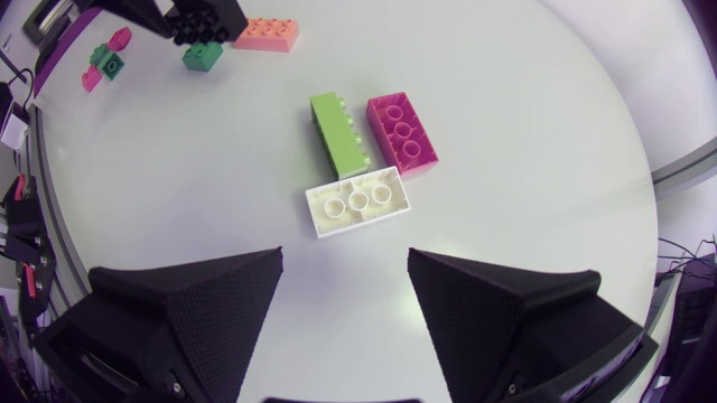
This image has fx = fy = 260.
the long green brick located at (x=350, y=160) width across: 2.1 cm.
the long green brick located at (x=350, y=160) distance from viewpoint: 16.1 cm.
